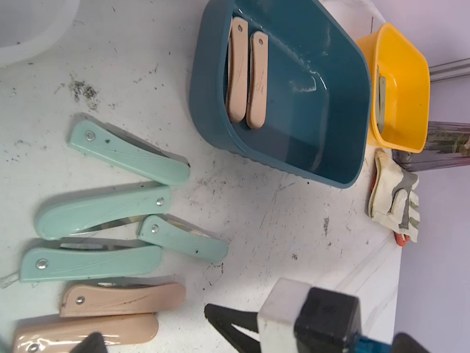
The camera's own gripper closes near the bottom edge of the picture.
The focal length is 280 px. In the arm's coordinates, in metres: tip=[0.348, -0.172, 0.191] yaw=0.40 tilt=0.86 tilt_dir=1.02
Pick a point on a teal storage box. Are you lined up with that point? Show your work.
Teal storage box: pixel (310, 139)
Going straight down, the gripper lands at: (102, 259)
Error right in the picture ~ 0.265 m
Error up in the picture ~ 0.111 m
Picture right, in the arm's axes = (cos(yaw), sin(yaw)) = (cos(0.40), sin(0.40)) = (0.921, 0.389)
Picture up, in the arm's axes = (-sin(yaw), cos(yaw)) = (-0.389, 0.921)
Move = error right * picture right + error up * picture up = 0.265 * (0.921, 0.389) + 0.111 * (-0.389, 0.921) = (0.201, 0.205) m
Target = tip + move = (0.348, -0.172) + (0.201, 0.205) = (0.549, 0.033) m
Distance to move = sqrt(0.201**2 + 0.205**2) = 0.287 m
Lined up (within 0.02 m)? 0.287 >= 0.02, so no
